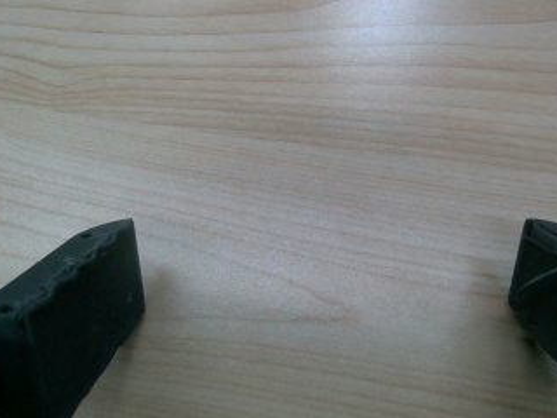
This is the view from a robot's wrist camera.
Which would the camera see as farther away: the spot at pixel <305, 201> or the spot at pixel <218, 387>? The spot at pixel <305, 201> is further.
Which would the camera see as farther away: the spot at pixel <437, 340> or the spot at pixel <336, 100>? The spot at pixel <336, 100> is further.
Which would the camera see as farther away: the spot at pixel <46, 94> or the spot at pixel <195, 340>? The spot at pixel <46, 94> is further.
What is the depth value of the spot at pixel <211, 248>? The depth is 12.0 cm.
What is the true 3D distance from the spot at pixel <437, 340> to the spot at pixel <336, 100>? I get 8.9 cm.
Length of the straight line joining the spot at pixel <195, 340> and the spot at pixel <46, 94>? Estimated: 11.5 cm.
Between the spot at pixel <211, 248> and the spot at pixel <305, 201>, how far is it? Close to 3.4 cm.
